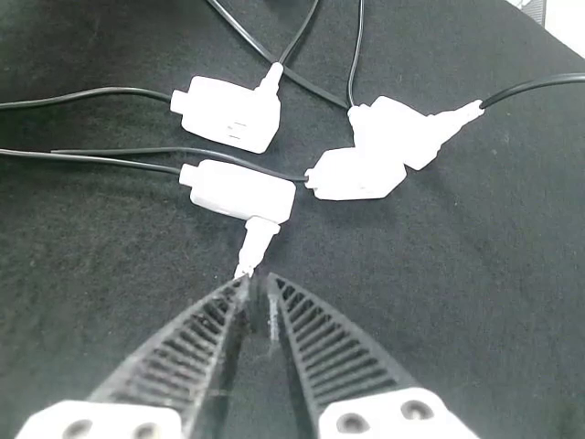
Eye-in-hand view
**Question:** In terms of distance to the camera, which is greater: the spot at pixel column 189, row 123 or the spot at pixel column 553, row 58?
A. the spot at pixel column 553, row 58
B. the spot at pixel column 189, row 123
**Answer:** A. the spot at pixel column 553, row 58

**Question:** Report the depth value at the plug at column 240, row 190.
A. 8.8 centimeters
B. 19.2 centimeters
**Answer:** B. 19.2 centimeters

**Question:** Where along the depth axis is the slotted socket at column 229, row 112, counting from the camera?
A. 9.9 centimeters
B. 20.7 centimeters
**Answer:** B. 20.7 centimeters

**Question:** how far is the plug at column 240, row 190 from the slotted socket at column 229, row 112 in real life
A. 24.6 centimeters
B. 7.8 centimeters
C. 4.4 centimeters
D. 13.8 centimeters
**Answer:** C. 4.4 centimeters

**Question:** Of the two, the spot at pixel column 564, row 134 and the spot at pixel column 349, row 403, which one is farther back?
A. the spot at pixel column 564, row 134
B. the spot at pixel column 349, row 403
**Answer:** A. the spot at pixel column 564, row 134

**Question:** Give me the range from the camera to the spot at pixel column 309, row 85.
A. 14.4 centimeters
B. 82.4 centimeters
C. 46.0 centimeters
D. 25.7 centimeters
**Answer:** D. 25.7 centimeters

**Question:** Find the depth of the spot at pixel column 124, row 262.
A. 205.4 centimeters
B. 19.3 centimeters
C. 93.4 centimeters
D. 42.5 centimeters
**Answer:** B. 19.3 centimeters

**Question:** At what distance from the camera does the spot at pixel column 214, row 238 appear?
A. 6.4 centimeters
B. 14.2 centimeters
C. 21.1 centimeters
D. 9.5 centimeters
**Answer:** C. 21.1 centimeters

